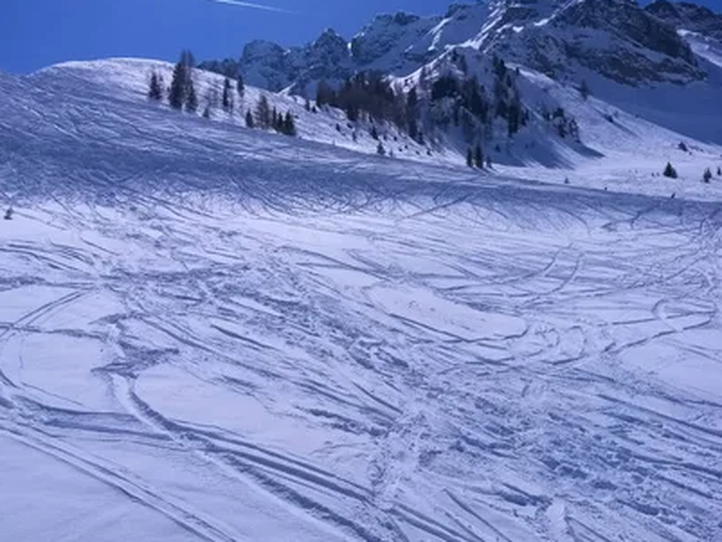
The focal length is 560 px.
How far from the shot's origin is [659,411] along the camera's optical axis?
7.82 metres

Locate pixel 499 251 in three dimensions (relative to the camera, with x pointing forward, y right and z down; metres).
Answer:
(19.34, 4.80, -0.71)

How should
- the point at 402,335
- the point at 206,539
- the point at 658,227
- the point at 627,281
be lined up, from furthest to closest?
the point at 658,227
the point at 627,281
the point at 402,335
the point at 206,539

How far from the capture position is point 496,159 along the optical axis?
71.8 meters

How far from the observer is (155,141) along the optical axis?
39.2 meters

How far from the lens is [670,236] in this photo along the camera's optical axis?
2366cm

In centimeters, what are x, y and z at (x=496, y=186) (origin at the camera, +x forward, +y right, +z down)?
(3351, 815, -514)

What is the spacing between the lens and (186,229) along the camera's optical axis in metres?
20.7

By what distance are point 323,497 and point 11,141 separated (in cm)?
3868

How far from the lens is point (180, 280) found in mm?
13578

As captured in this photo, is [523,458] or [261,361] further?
[261,361]

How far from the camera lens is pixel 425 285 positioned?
1448cm

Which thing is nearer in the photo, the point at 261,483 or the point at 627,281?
the point at 261,483

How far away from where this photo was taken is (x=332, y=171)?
3456 cm

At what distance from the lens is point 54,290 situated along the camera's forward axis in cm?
1198

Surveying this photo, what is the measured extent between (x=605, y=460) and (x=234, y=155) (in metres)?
34.3

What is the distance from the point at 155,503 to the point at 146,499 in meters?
0.11

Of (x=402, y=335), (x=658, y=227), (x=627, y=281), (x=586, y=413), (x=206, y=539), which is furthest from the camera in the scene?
(x=658, y=227)

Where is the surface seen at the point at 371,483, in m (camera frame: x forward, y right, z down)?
(5.69, 0.11, 2.12)

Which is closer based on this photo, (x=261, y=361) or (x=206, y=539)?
(x=206, y=539)

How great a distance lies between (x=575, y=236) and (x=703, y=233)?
5952 mm

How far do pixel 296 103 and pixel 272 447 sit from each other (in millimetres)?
71308

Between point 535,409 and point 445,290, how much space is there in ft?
21.7
